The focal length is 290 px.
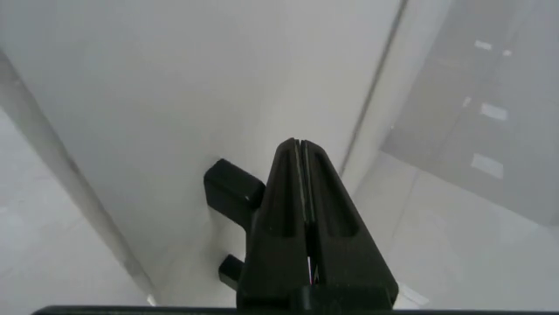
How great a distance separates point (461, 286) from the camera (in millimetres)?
779

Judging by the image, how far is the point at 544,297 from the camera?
0.779 meters

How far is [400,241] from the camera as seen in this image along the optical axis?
2.812 ft

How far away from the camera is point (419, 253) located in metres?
0.836

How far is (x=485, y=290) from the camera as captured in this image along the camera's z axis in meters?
0.776
